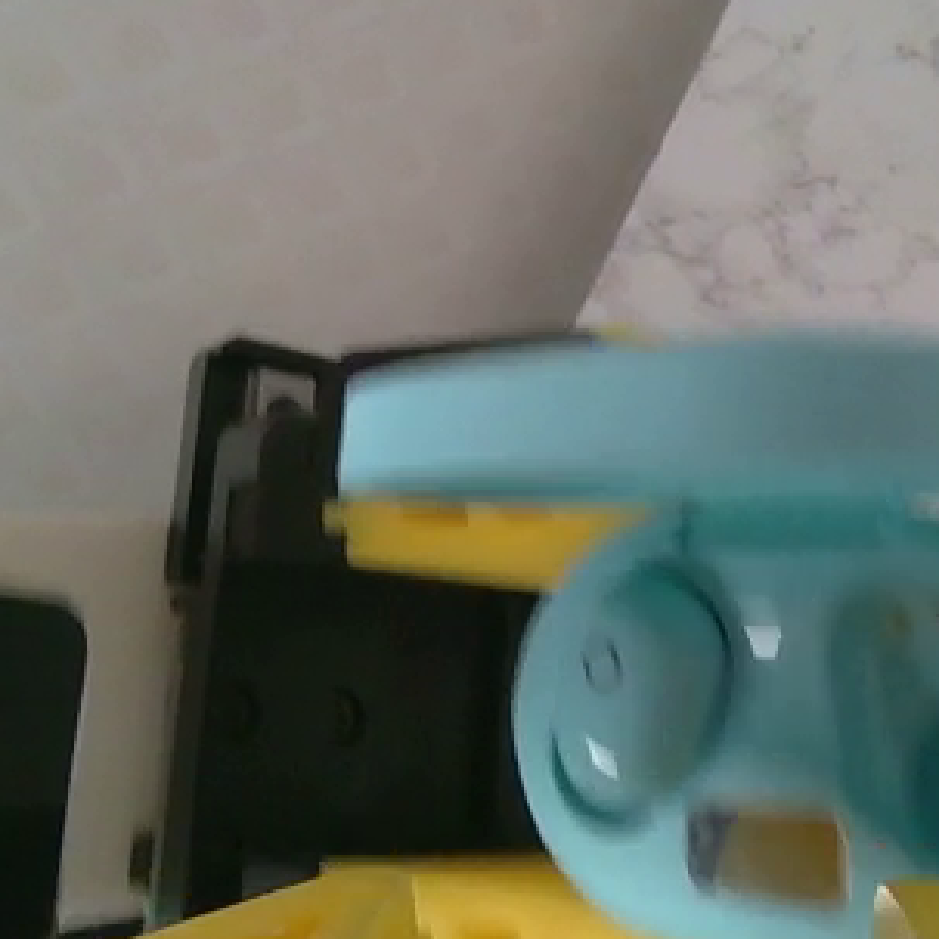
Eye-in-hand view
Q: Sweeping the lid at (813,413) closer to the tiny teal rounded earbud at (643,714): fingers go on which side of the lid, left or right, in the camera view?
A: right
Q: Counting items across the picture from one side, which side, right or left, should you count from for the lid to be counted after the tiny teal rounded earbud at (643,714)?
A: left
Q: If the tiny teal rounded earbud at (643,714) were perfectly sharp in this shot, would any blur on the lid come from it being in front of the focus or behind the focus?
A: in front of the focus
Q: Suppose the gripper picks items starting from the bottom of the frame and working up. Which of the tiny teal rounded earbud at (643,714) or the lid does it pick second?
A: the lid
